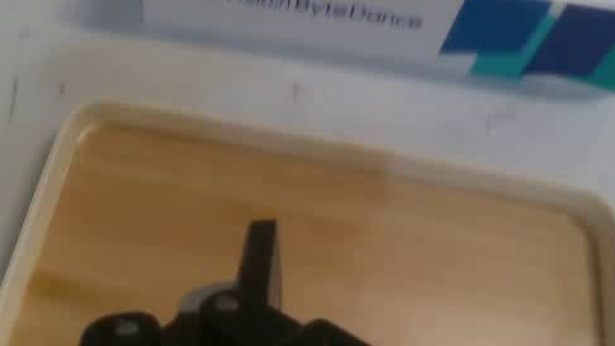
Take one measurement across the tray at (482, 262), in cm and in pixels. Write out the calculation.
True span ≈ 31.7 cm
Opposite edges: (12, 260), (608, 208)
Span in pixels = √((608 - 12)² + (260 - 208)²) = 598 px
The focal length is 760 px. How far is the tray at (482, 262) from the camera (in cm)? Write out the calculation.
Distance = focal length · true span / span in pixels = 760 · 31.7 / 598 = 40.3 cm
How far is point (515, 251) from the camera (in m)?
0.417
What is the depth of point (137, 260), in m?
0.378
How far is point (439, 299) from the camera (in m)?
0.395
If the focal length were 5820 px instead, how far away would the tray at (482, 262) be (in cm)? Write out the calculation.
Distance = focal length · true span / span in pixels = 5820 · 31.7 / 598 = 308.5 cm
